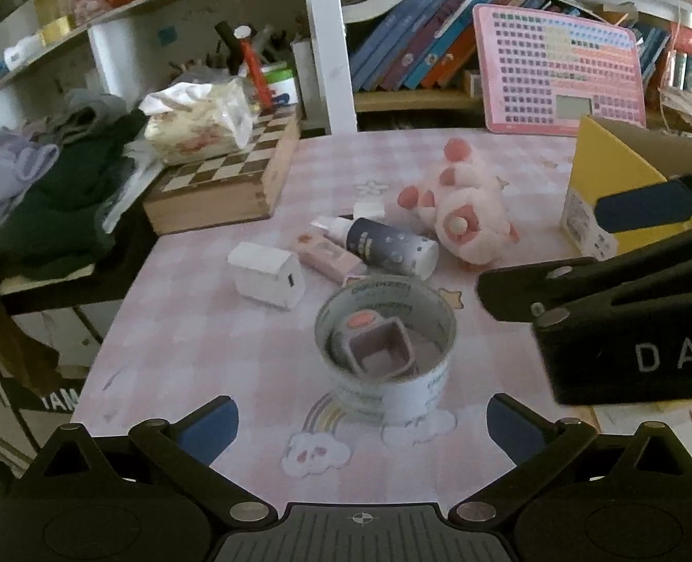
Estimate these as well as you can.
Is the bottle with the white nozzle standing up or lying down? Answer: It is lying down on its side.
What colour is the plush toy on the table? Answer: The plush toy is pink.
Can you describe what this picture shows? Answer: A gripper reaches over a table with a checked cloth holding a tape roll with a small object inside it, a bottle, a plush toy and a chessboard box, with shelves of books behind.
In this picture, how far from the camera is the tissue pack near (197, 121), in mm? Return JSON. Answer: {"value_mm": 397}
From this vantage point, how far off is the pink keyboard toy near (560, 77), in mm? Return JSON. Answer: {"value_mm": 490}
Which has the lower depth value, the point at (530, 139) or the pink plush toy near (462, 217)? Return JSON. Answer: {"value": "pink plush toy near (462, 217)"}
